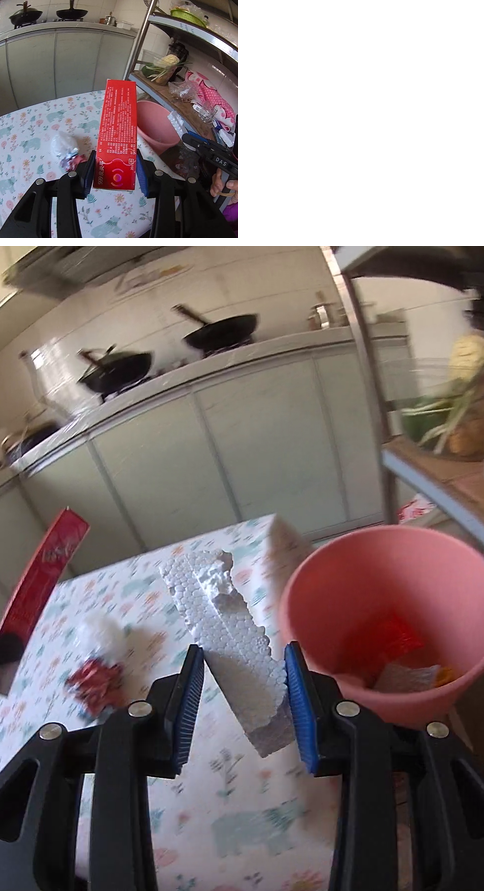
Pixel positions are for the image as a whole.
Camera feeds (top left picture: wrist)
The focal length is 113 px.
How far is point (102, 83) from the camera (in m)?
1.17
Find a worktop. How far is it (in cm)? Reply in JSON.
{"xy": [25, 128], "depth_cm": 25.0}
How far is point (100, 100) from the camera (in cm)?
40.8
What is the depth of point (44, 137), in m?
0.25
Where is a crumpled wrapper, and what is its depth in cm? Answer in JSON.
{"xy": [71, 162], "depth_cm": 19.8}
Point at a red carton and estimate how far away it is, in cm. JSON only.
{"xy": [118, 135], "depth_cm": 11.5}
